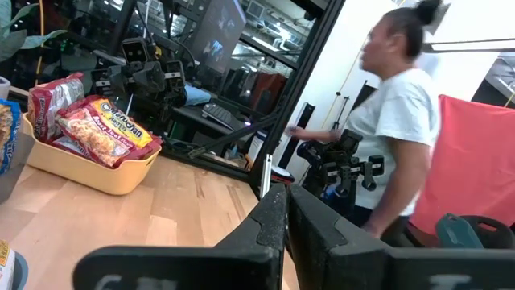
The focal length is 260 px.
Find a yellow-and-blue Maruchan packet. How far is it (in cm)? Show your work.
Position in the image: (10, 107)
Edge pixels: (10, 101), (10, 167)
Apparent size = 167 - 101 = 66 px
Real size ≈ 8.3 cm
Depth = focal length * real size / apparent size = 260 * 8.3 / 66 = 32.7 cm
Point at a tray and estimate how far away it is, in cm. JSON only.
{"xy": [115, 181], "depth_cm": 44.2}
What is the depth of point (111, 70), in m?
0.531
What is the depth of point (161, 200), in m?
0.515
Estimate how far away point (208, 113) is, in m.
1.215
